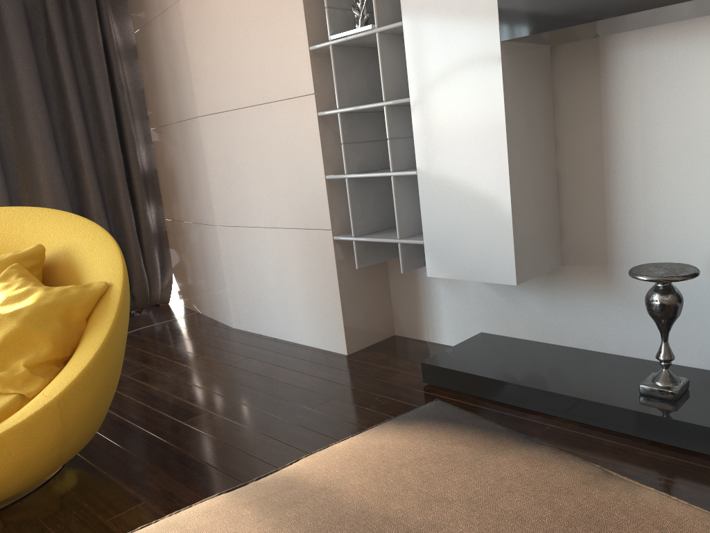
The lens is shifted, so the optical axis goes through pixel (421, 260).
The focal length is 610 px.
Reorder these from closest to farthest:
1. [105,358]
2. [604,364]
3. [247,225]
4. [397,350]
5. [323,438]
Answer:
[105,358] → [323,438] → [604,364] → [397,350] → [247,225]

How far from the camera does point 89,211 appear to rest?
4360 millimetres

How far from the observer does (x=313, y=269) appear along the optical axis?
3.39 meters

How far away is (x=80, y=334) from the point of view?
227 cm

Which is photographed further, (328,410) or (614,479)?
(328,410)

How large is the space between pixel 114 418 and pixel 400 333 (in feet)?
5.06

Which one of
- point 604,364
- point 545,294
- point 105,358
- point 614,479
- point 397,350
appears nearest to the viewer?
point 614,479

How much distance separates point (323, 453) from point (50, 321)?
1.31m

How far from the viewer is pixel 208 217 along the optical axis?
4064 mm

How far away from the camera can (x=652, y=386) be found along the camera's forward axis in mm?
2246

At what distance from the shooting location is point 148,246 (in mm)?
4698

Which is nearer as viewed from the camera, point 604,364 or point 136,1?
point 604,364

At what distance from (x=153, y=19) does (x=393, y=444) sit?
382cm

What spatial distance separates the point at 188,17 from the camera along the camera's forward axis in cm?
369

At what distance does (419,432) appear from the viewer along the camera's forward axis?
151 cm

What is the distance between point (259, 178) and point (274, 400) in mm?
1362

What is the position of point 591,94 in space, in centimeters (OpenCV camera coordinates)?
(70, -69, 253)

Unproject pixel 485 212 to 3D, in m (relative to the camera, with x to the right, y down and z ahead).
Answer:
(0.26, -0.20, 2.54)

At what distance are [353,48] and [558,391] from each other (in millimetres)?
1910

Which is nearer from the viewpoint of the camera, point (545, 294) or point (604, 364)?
point (604, 364)

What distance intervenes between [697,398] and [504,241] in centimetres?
92

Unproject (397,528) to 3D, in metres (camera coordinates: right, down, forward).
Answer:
(-0.04, 0.48, 1.09)

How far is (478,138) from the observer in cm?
249
